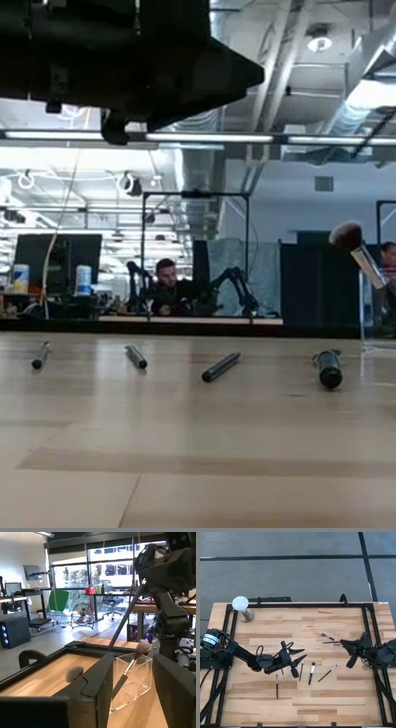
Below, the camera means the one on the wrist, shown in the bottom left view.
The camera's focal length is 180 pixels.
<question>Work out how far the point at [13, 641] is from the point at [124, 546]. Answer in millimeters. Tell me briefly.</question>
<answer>The estimated distance from the point at [124, 546] to the point at [13, 641] is 3290mm.</answer>
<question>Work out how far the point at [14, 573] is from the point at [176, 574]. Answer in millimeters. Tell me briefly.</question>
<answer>The estimated distance from the point at [176, 574] to the point at [14, 573] is 4762mm.</answer>
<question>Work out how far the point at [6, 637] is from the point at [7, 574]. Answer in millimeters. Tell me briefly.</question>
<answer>The estimated distance from the point at [7, 574] to the point at [6, 637] is 1720mm.</answer>
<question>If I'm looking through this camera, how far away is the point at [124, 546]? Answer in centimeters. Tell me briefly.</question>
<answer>The distance from the camera to the point at [124, 546] is 433.7cm.</answer>
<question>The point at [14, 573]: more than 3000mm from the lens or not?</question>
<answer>yes</answer>
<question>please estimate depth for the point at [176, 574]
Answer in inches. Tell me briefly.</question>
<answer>In camera coordinates, the point at [176, 574] has a depth of 10.2in.</answer>
